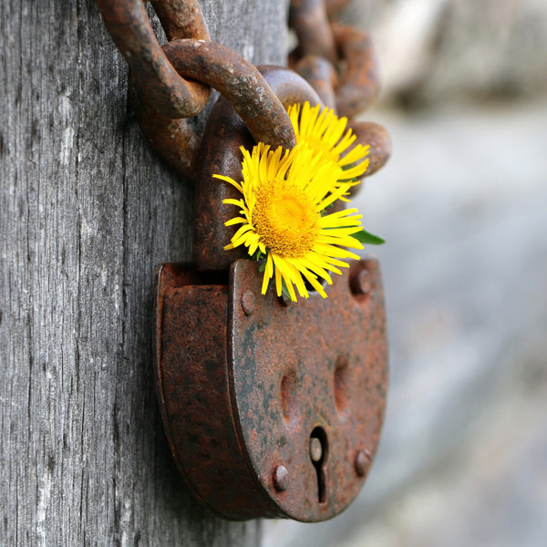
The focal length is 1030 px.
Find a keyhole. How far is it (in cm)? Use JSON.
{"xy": [319, 459], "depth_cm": 23.8}
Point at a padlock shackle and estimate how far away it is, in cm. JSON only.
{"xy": [230, 166], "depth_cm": 21.5}
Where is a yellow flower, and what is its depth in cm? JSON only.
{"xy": [293, 217], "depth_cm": 21.6}
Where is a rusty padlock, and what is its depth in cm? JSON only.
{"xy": [264, 363], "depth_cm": 21.9}
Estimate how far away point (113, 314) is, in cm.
21.3
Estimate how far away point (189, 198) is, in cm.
23.2
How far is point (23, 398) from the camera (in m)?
0.197
